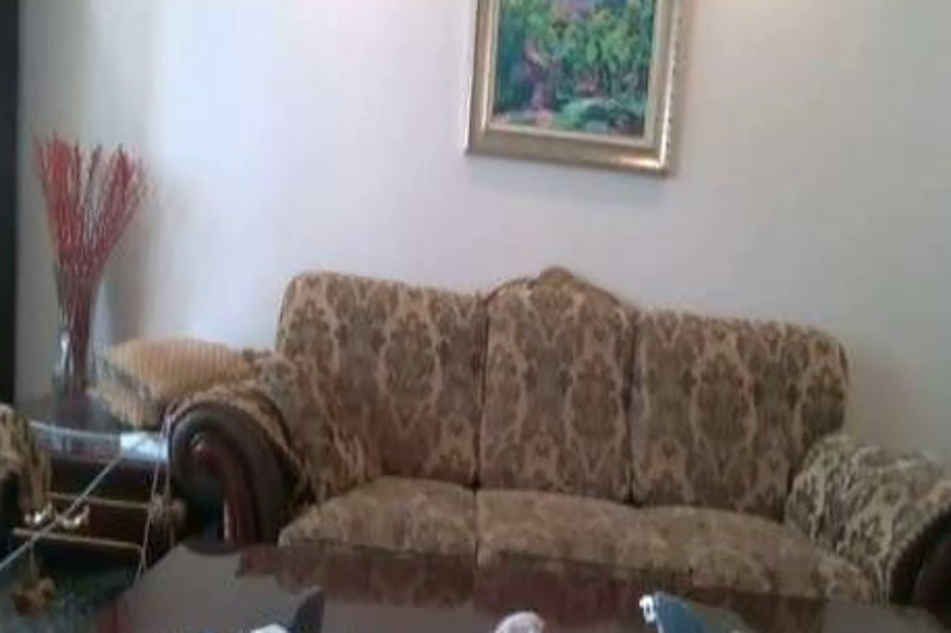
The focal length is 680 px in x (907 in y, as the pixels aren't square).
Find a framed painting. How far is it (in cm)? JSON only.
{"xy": [576, 46], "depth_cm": 264.5}
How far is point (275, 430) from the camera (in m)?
1.910
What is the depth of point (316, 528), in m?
1.816
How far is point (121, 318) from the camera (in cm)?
275.9
